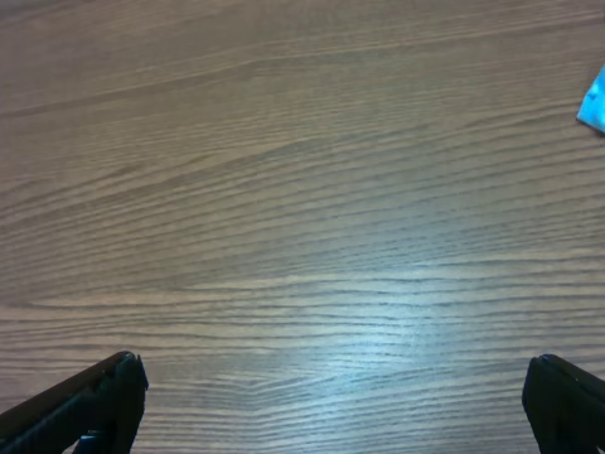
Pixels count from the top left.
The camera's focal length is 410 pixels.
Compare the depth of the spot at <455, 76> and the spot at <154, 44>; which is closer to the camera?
The spot at <455, 76>.

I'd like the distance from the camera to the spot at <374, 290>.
29.1cm.

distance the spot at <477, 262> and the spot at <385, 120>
14.3cm.

